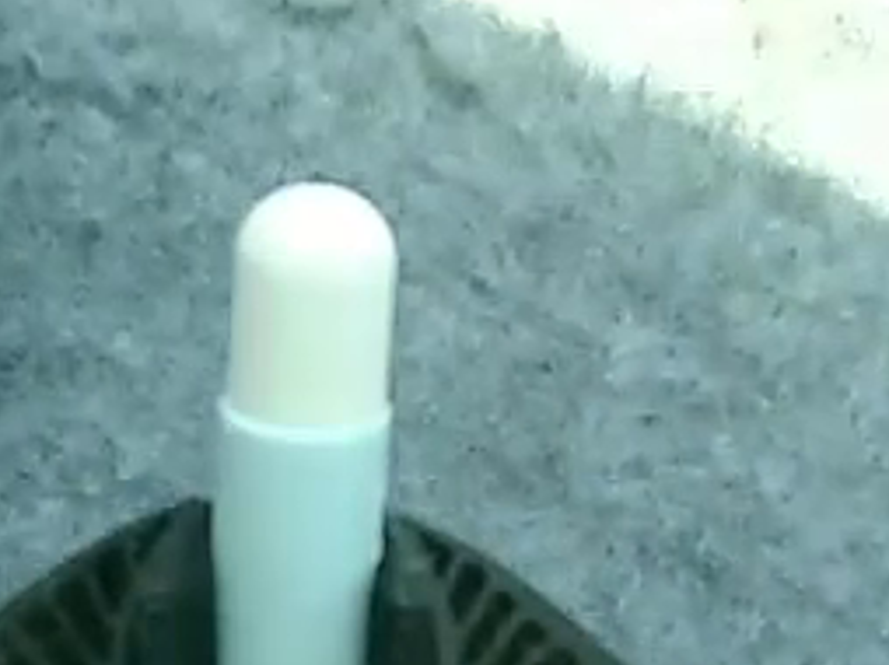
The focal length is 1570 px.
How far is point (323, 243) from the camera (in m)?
0.12
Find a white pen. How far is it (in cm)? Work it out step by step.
Position in the image: (299, 498)
Edges: (219, 635), (362, 646)
Span in pixels = √((362 − 219)² + (646 − 635)²) = 143 px
Real span ≈ 1.2 cm
Depth = focal length × real span ÷ span in pixels = 1570 × 1.2 ÷ 143 = 13.2 cm
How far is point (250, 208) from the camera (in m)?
0.22
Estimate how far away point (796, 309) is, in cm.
22.1
